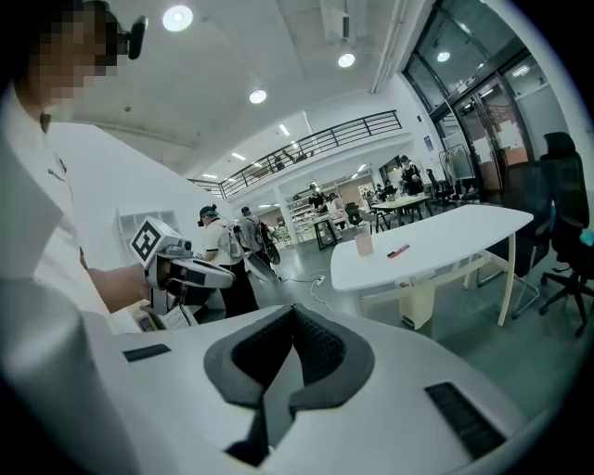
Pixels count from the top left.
(1) How far back from the lens is the point at <278, 321>?
(a) 2.2 centimetres (b) 3.5 centimetres (c) 8.9 centimetres (d) 5.5 centimetres
Solution: c
(2) In this picture, how far from the camera is the point at <388, 306>?
(a) 110.3 centimetres (b) 58.9 centimetres (c) 206.7 centimetres
Solution: a
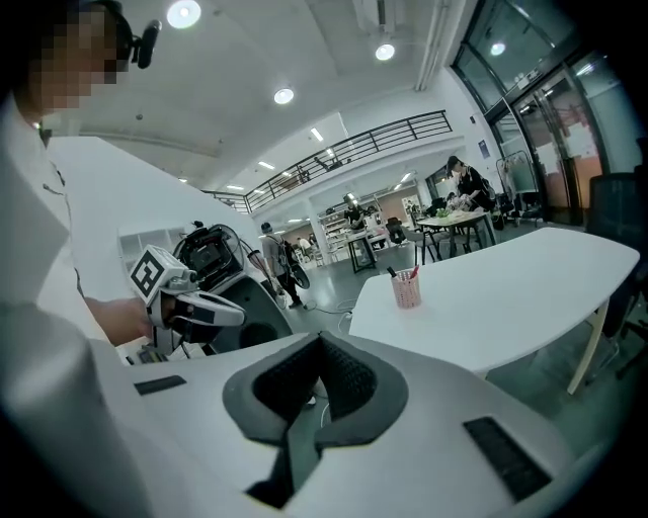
(3) How far back from the lens is the point at <407, 138>?
(a) 354.0 centimetres (b) 551.9 centimetres
Solution: a
(4) In this picture, how far from the camera is the point at <397, 267>?
(a) 150.5 centimetres (b) 279.0 centimetres
Solution: b
